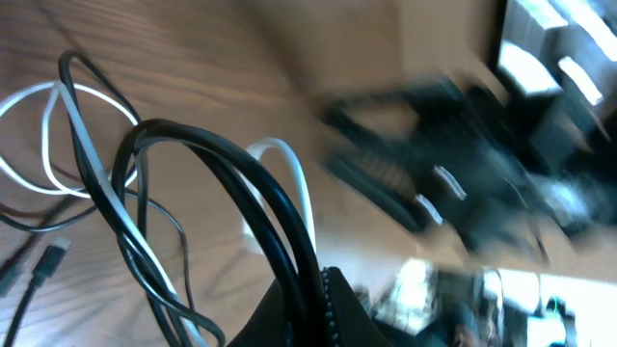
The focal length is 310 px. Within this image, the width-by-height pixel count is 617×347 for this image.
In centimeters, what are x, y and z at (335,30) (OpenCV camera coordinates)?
(5.0, -28.1, 61.0)

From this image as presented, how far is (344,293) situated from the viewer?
0.074 meters

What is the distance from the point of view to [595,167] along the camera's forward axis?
0.551ft

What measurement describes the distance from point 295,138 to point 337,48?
0.231 m

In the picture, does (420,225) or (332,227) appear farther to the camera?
(332,227)

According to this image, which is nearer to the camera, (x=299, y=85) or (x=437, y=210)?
(x=437, y=210)

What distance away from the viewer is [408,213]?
0.551 ft

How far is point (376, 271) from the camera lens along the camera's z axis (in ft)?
2.443

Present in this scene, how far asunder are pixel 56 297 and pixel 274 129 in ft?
1.028

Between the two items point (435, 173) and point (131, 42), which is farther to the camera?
point (131, 42)

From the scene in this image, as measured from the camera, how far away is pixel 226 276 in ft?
1.305

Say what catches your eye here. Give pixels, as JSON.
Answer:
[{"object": "black cable", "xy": [213, 153]}]

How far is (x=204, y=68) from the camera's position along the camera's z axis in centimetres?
37.5

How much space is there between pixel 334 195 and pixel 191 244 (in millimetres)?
303

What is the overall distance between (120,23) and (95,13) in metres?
0.021

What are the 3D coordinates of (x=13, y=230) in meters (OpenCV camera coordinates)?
(-0.228, 0.044, 0.238)

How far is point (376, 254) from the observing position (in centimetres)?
74.5

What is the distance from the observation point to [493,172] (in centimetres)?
14.5
